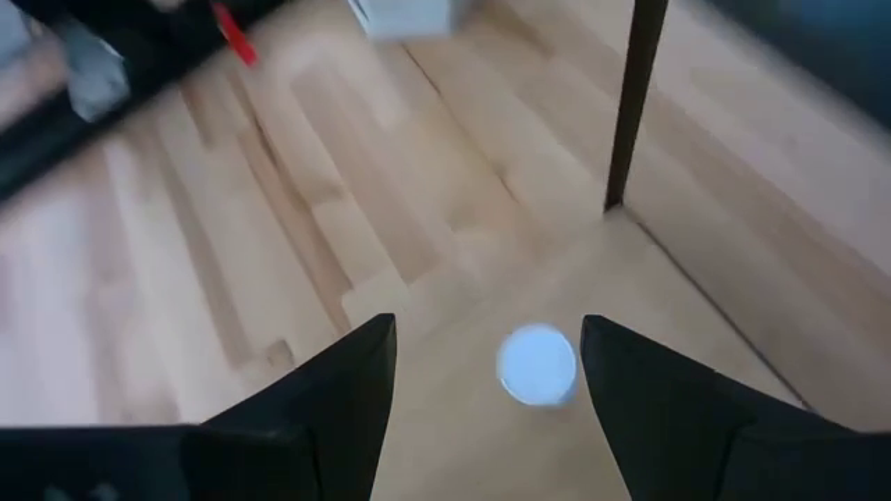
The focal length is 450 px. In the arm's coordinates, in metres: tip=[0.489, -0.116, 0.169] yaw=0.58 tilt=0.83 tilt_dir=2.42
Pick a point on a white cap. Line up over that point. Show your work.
White cap: pixel (536, 355)
Going straight down, the gripper lands at: (519, 368)
Gap right in the picture ~ 0.006 m
Gap up in the picture ~ 0.004 m
Picture right, in the arm's axes = (cos(yaw), sin(yaw)) = (cos(0.58), sin(0.58)) = (0.836, 0.548)
Picture up, in the arm's axes = (-sin(yaw), cos(yaw)) = (-0.548, 0.836)
Move = gap right * picture right + gap up * picture up = 0.006 * (0.836, 0.548) + 0.004 * (-0.548, 0.836) = (0.003, 0.007) m
Target = tip + move = (0.489, -0.116) + (0.003, 0.007) = (0.492, -0.109) m
Distance to move = sqrt(0.003**2 + 0.007**2) = 0.008 m
Lined up before moving (within 0.02 m)? 0.008 < 0.02, so yes
